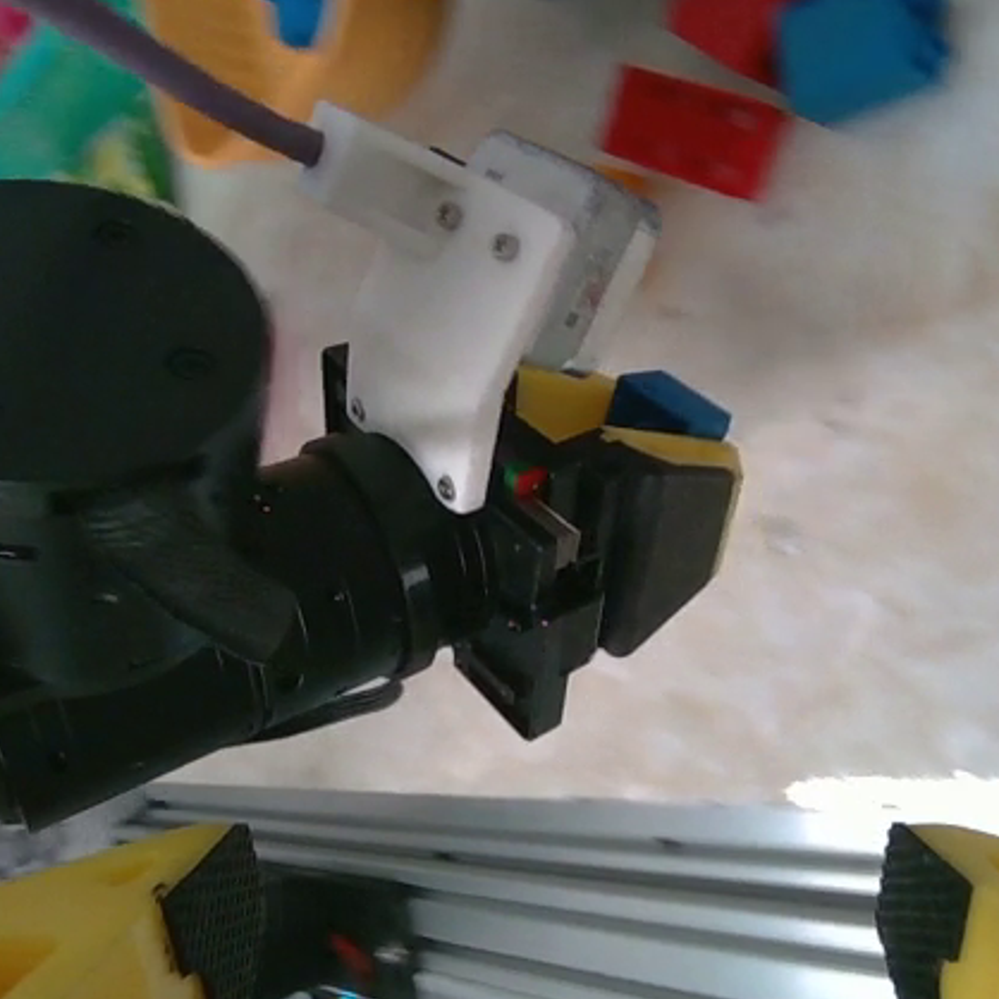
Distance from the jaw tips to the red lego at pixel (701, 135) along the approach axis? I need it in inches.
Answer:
Something like 11.1 inches.
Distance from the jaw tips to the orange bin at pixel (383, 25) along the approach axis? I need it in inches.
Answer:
Something like 15.0 inches.
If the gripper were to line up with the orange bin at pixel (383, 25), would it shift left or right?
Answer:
Looks like left.
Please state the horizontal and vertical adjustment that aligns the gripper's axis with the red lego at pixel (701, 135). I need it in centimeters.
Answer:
The alignment correction needed for the red lego at pixel (701, 135) in the gripper's own frame is 4.7 centimeters right and 5.0 centimeters up.
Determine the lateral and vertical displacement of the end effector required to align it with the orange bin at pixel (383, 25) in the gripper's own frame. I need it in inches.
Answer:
It's 3.0 inches left and 3.4 inches up in the gripper's frame.
